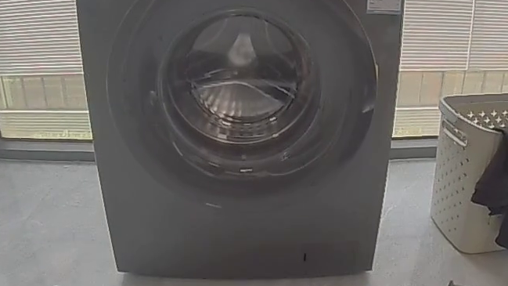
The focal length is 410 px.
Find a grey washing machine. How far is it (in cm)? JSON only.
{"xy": [239, 4], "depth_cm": 68.1}
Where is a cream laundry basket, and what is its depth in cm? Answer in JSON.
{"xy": [452, 192], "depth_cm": 92.0}
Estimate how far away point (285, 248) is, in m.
0.83
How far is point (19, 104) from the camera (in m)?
1.43
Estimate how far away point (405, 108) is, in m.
1.41
